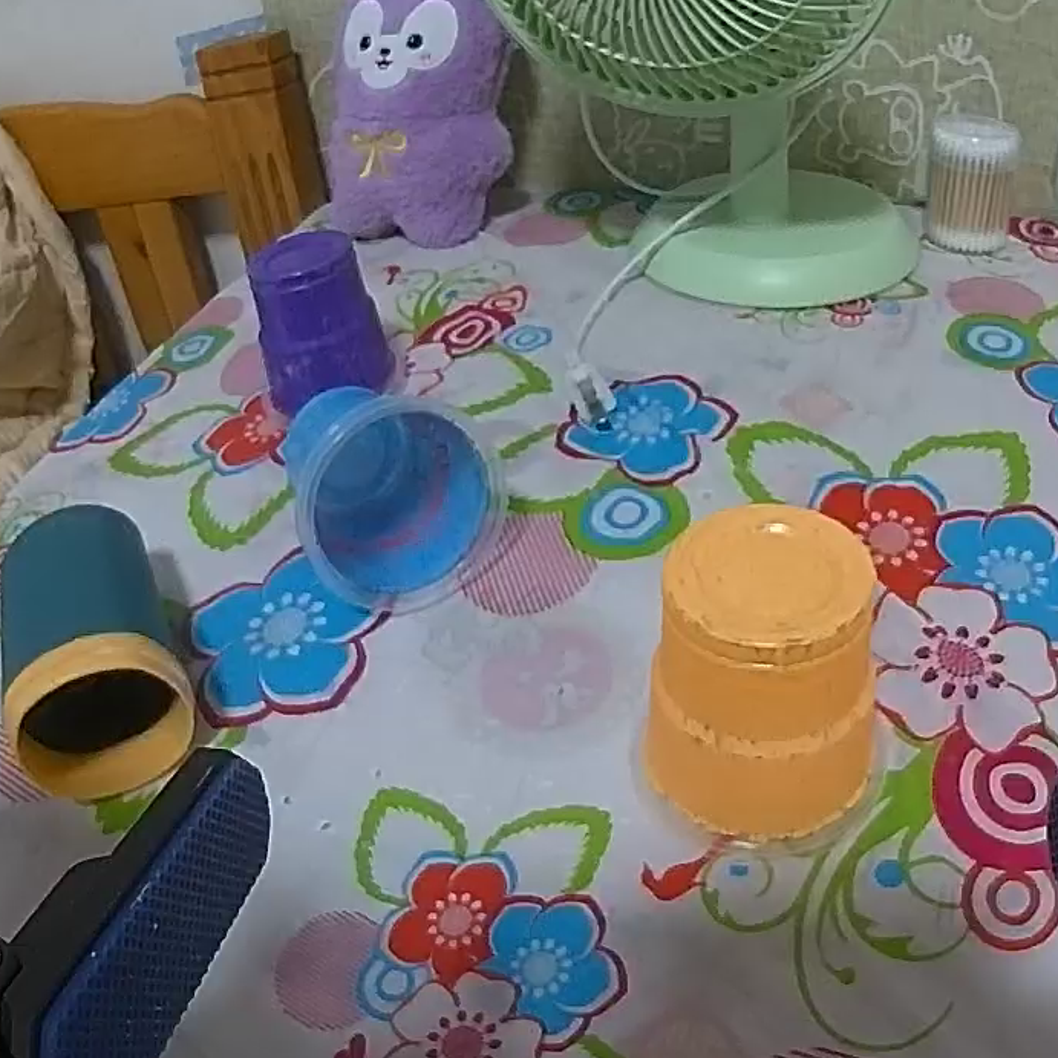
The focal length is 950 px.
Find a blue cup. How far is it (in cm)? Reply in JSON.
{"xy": [388, 499], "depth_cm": 35.9}
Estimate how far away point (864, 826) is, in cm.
25.6
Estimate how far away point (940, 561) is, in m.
0.341
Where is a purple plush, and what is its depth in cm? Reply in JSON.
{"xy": [411, 101], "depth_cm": 54.8}
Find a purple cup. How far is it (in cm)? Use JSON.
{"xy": [317, 323], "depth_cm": 41.2}
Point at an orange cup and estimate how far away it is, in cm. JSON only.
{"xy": [763, 675], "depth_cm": 21.7}
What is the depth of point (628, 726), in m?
0.291
